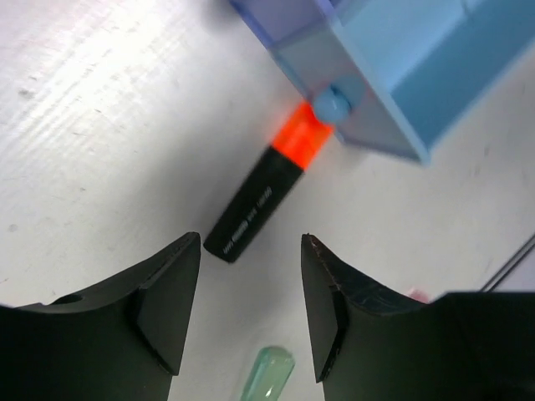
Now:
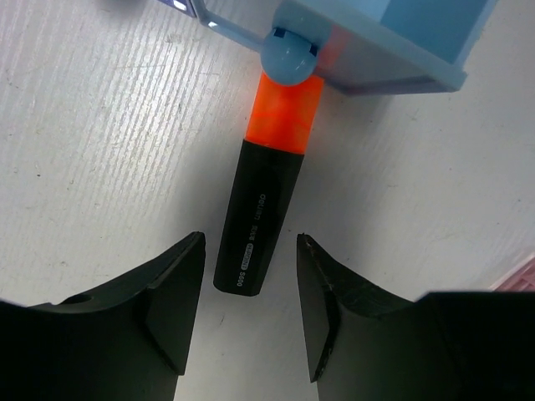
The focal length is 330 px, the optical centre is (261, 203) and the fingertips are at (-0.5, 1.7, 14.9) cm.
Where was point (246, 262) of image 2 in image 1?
[237, 235]
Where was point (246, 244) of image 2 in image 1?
[242, 220]
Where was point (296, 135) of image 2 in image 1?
[306, 157]
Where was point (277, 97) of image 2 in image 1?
[305, 126]
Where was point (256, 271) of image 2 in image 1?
[241, 244]
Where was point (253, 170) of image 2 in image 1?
[270, 171]
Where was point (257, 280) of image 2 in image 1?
[238, 251]
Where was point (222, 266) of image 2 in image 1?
[217, 233]
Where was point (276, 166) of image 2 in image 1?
[287, 173]
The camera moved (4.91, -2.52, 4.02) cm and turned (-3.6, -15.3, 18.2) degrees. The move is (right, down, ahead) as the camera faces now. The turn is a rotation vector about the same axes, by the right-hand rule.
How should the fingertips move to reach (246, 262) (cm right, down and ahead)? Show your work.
Same point in image 1: (237, 235)
Lens distortion: small
Corrected for the turn = (237, 235) rotated by (3.6, 15.3, -18.2) degrees = (333, 207)
Disparity in x = 333 - 246 = 87 px
Pixels from centre = 333 - 261 = 72 px
Depth = (focal length · move right - pixels from centre · move ahead) / disparity = (330 · 4.91 - 72 · 4.02) / 87 = (1620.3 - 289.44) / 87 = 1330.86 / 87 = 15.3 cm
Right of the camera = (x - centre x) · depth / focal length = (246 - 261) · 15.3 / 330 = -0.7 cm
Down from the camera = (y - centre y) · depth / focal length = (262 - 203) · 15.3 / 330 = 2.7 cm
From the fingertips = (right, down, depth) - fingertips = (-0.7, 2.7, 15.3) - (-0.5, 1.7, 14.9) = (-0.2, 1.0, 0.4) cm
Is that point where the fingertips would close? yes
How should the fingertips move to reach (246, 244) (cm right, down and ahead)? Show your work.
Same point in image 1: (242, 220)
Lens distortion: small
Corrected for the turn = (242, 220) rotated by (3.6, 15.3, -18.2) degrees = (333, 191)
Disparity in x = 333 - 246 = 87 px
Pixels from centre = 333 - 261 = 72 px
Depth = (focal length · move right - pixels from centre · move ahead) / disparity = (330 · 4.91 - 72 · 4.02) / 87 = (1620.3 - 289.44) / 87 = 1330.86 / 87 = 15.3 cm
Right of the camera = (x - centre x) · depth / focal length = (246 - 261) · 15.3 / 330 = -0.7 cm
Down from the camera = (y - centre y) · depth / focal length = (244 - 203) · 15.3 / 330 = 1.9 cm
From the fingertips = (right, down, depth) - fingertips = (-0.7, 1.9, 15.3) - (-0.5, 1.7, 14.9) = (-0.2, 0.2, 0.4) cm
Is that point where the fingertips would close? yes
